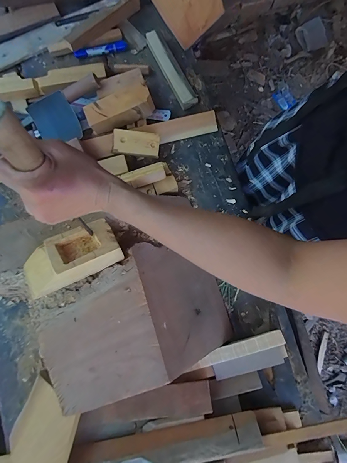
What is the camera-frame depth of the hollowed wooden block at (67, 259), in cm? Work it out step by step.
Opposite edges: (24, 276), (115, 236)
Actual span parallel to the image plane ≈ 15.4 cm
Span in the image = √((115 - 24)² + (276 - 236)²) = 99 px
Focal length ≈ 270 px
Depth = focal length · actual span / span in the image = 270 · 15.4 / 99 = 42.0 cm
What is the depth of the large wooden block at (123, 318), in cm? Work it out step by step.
Opposite edges: (55, 394), (214, 278)
Actual span parallel to the image plane ≈ 36.4 cm
Span in the image = √((214 - 55)² + (394 - 278)²) = 197 px
Depth = focal length · actual span / span in the image = 270 · 36.4 / 197 = 49.9 cm
